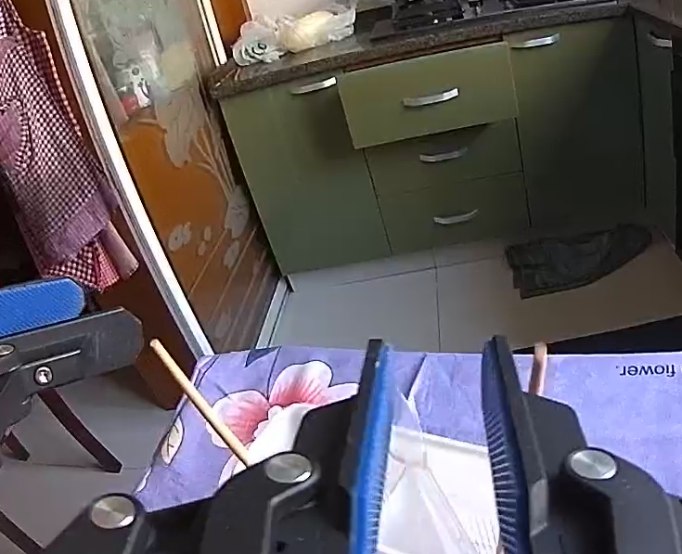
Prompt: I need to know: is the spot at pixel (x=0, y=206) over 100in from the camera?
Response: Nope.

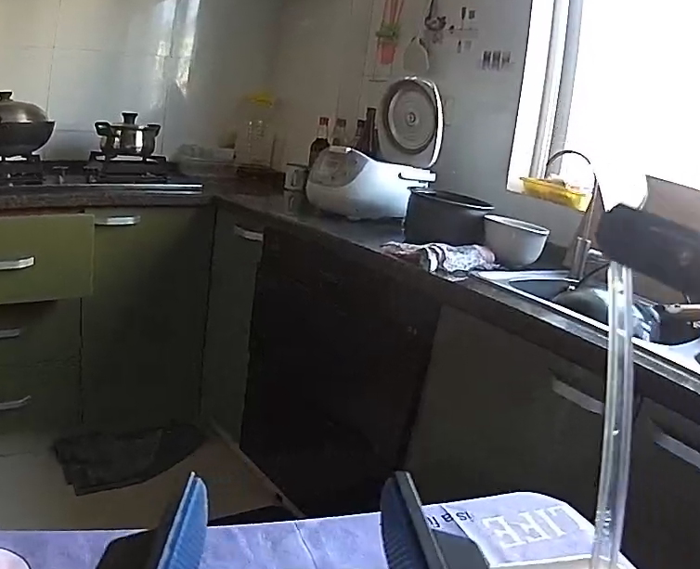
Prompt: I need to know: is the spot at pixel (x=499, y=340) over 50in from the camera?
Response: Nope.

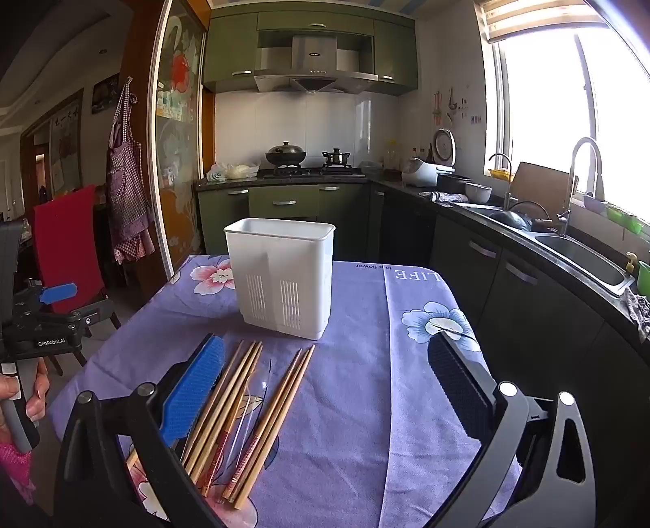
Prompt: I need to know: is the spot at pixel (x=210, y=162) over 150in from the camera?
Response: Nope.

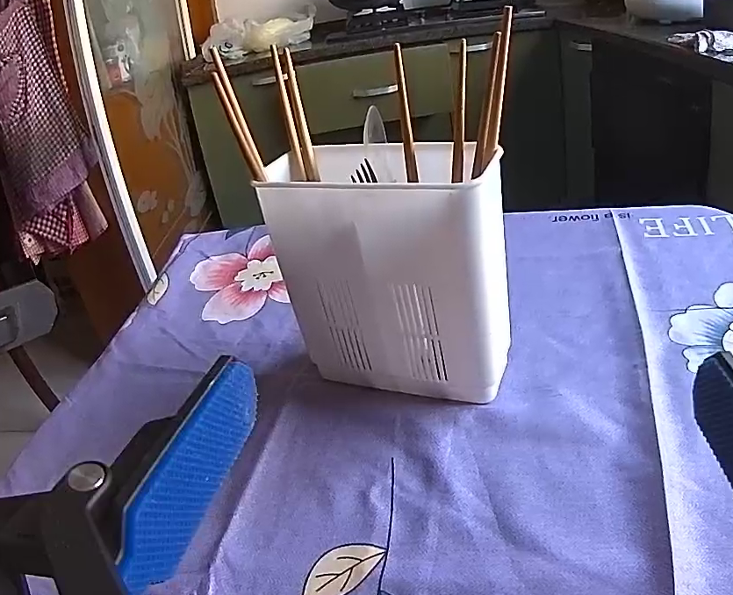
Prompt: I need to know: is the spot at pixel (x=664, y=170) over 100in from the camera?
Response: Nope.

